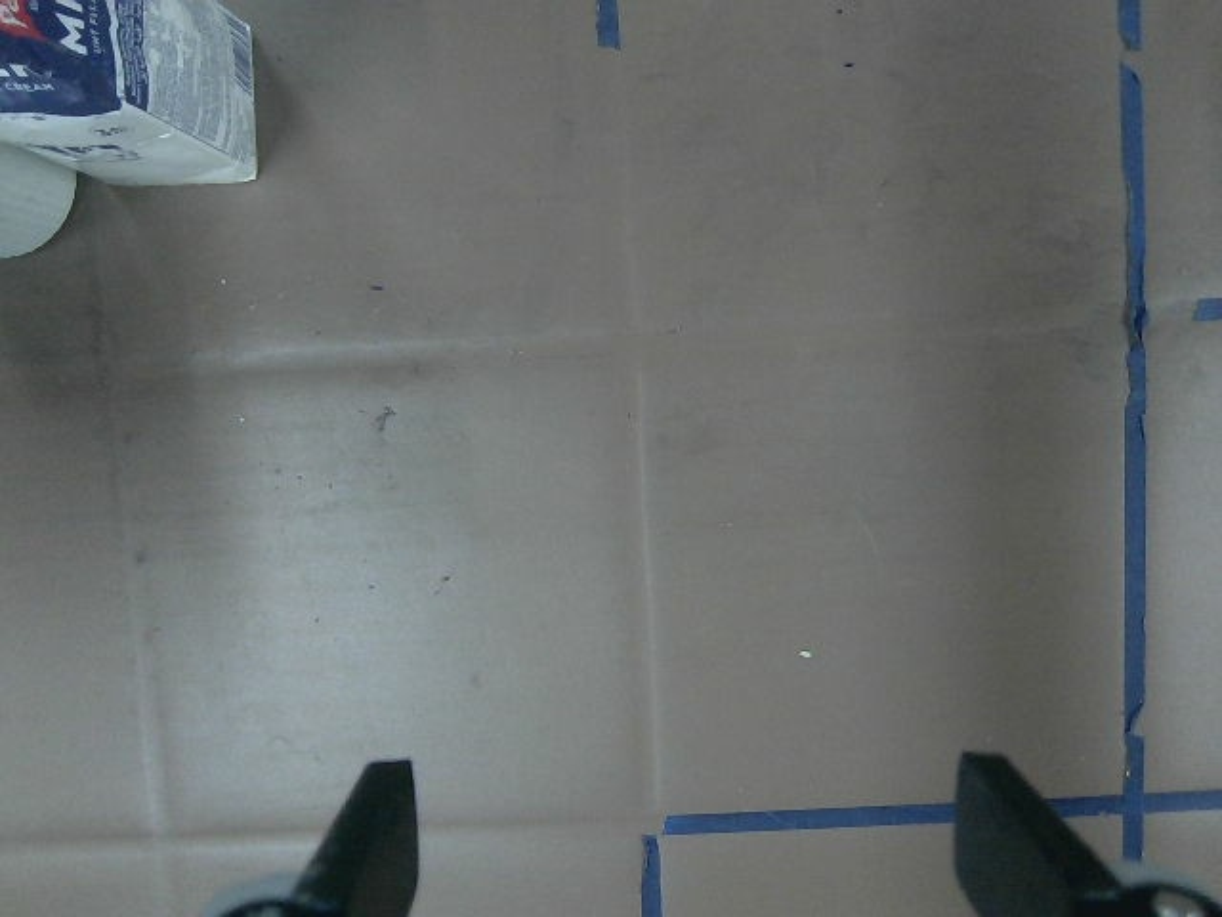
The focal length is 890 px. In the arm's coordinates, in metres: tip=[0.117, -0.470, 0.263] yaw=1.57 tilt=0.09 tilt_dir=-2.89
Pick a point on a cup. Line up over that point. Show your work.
Cup: at (25, 209)
Spot straight below the gripper: (654, 563)
Offset right in the picture ≈ -0.277 m
Offset up in the picture ≈ 0.169 m
Picture right, in the arm's axes = (cos(yaw), sin(yaw)) = (cos(1.57), sin(1.57)) = (0.001, 1.000)
Picture up, in the arm's axes = (-sin(yaw), cos(yaw)) = (-1.000, 0.001)
Move = offset right × picture right + offset up × picture up = -0.277 × (0.001, 1.000) + 0.169 × (-1.000, 0.001) = (-0.169, -0.277) m
Target = tip + move = (0.117, -0.470) + (-0.169, -0.277) = (-0.052, -0.747) m
Length of the move = √((-0.169)² + (-0.277)²) = 0.324 m
Lined up before the move (within 0.02 m)? 0.324 ≥ 0.02, so no
